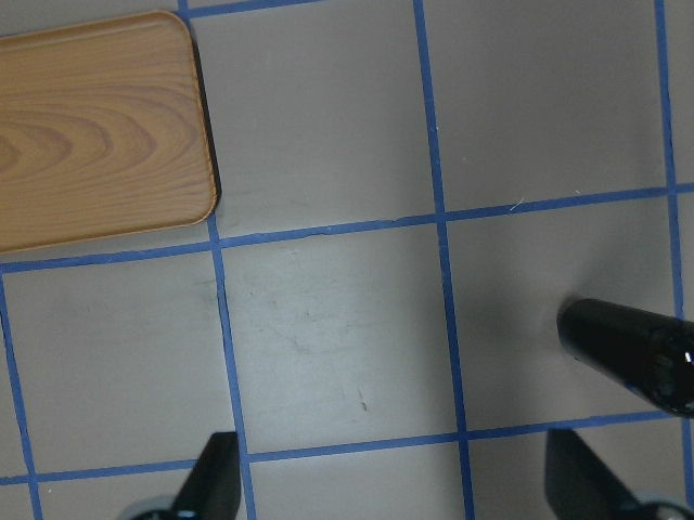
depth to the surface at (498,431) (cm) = 54
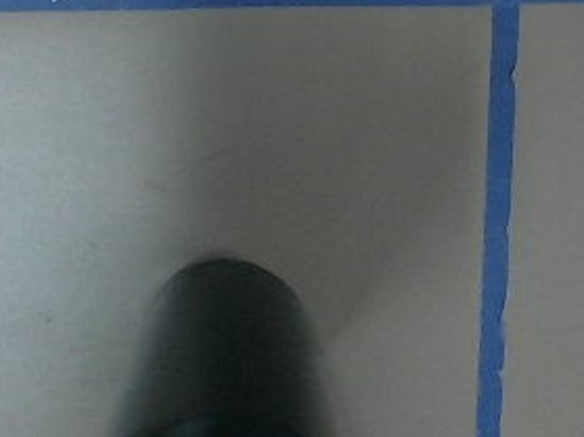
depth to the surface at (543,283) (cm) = 39
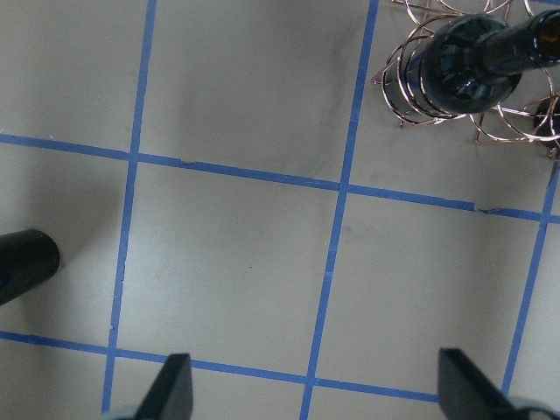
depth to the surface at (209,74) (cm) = 45
